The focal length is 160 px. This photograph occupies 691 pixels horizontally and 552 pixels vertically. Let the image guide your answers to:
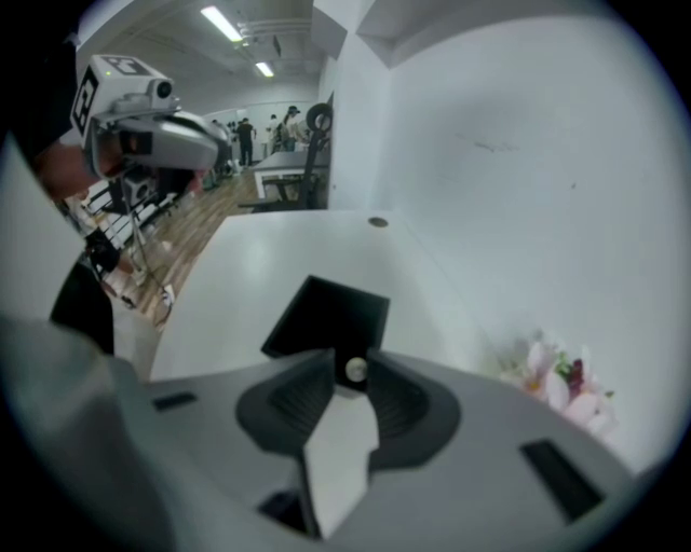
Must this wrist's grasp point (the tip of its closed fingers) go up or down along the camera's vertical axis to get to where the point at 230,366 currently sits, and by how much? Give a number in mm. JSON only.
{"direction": "down", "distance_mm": 82}

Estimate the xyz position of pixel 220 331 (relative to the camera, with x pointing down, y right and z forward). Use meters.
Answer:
(0.096, -0.208, 0.213)

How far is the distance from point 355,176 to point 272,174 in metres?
0.786

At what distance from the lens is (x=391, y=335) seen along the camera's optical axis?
248mm

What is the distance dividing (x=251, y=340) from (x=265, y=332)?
0.025 meters

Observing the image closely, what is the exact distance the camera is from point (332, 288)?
0.158 metres

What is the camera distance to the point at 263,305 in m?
0.258

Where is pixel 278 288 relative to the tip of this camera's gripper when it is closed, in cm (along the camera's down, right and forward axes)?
(-2.3, -12.6, 18.0)

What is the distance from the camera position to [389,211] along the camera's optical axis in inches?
22.15

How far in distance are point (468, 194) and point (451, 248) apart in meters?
0.122

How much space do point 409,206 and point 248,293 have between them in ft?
1.633

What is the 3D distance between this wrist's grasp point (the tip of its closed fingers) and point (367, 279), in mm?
226

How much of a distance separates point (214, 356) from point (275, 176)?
54.90 inches

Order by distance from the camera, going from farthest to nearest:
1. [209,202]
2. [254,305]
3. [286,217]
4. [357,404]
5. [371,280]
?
1. [209,202]
2. [286,217]
3. [371,280]
4. [254,305]
5. [357,404]

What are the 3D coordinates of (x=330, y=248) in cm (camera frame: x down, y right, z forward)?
(-5.8, -4.5, 38.1)

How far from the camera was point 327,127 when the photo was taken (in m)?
0.742

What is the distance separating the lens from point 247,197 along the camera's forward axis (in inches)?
89.11

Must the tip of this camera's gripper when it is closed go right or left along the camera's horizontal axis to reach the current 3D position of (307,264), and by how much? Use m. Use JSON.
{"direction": "left", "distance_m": 0.083}

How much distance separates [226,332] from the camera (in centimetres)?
21.5

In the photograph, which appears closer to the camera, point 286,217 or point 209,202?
point 286,217

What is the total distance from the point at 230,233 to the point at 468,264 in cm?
59.0

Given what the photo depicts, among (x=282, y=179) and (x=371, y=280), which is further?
(x=282, y=179)

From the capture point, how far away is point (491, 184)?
0.687 ft

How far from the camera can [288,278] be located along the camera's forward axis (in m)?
0.305

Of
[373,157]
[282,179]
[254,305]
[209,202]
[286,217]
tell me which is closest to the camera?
[254,305]

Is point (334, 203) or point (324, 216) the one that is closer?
point (324, 216)

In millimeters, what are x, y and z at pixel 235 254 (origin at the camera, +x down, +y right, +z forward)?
(-41, -266, 332)
